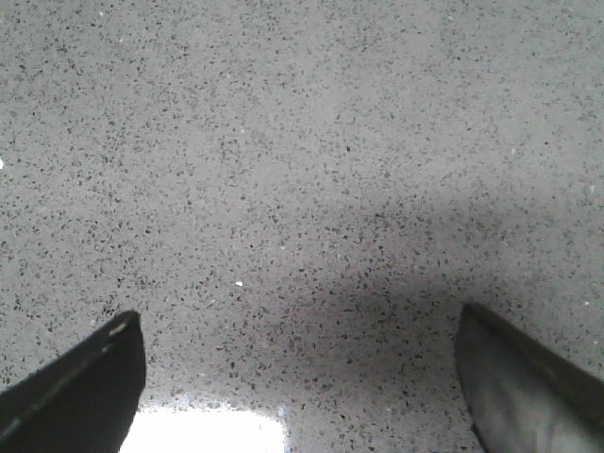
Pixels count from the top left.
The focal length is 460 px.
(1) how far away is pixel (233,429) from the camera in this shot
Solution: Around 23.3 centimeters.
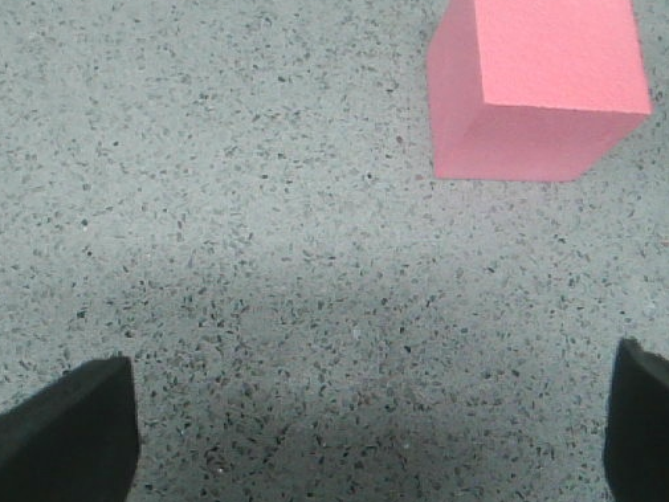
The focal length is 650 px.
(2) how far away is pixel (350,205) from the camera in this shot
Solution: Around 25.1 centimeters.
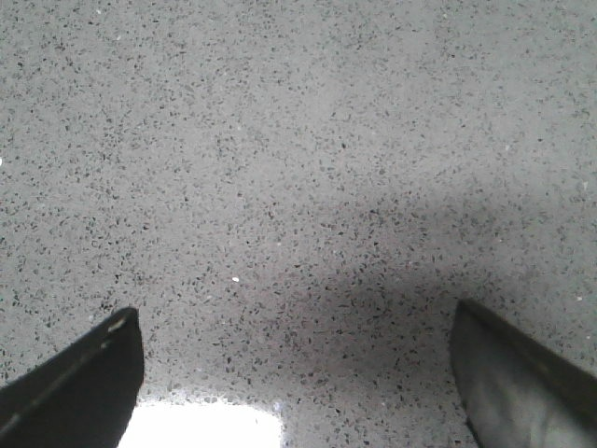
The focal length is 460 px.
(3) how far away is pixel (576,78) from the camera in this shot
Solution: Around 27.9 centimeters.
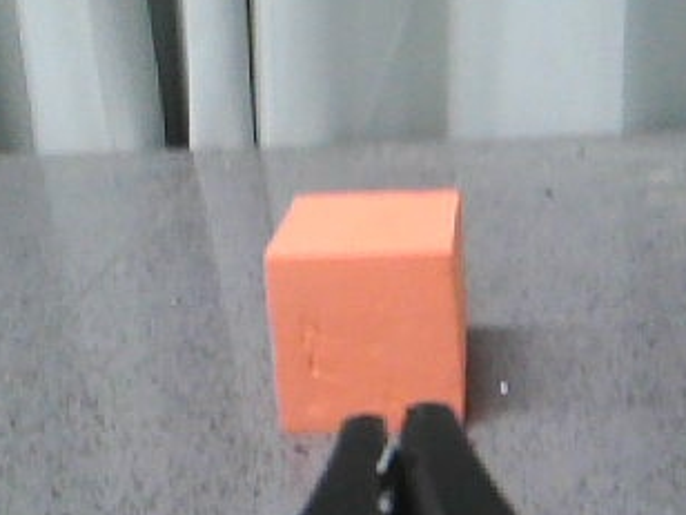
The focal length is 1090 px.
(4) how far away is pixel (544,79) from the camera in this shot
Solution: Around 66.0 centimeters.
